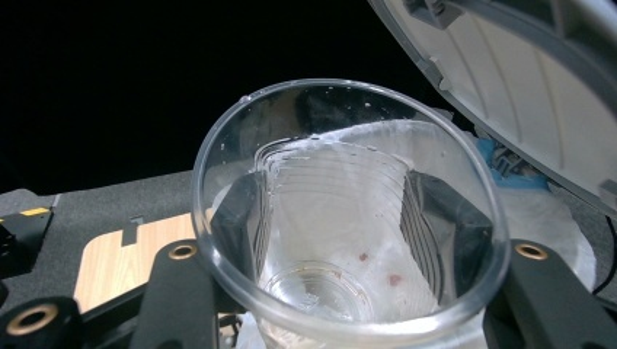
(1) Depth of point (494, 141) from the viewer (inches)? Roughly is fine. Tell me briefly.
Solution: Looking through the camera, point (494, 141) is about 10in away.
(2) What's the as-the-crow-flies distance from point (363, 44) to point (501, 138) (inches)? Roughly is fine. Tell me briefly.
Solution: As the crow flies, point (363, 44) to point (501, 138) is 33in.
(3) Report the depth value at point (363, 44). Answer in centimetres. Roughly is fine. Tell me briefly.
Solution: Point (363, 44) has a depth from the camera of 98cm.
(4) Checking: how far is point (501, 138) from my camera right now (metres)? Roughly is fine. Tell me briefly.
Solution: Along the camera's viewing axis, point (501, 138) is 0.24m out.
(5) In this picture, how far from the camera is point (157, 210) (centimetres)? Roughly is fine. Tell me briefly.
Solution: The camera sees point (157, 210) at a depth of 134cm.
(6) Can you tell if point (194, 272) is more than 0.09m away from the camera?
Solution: No.
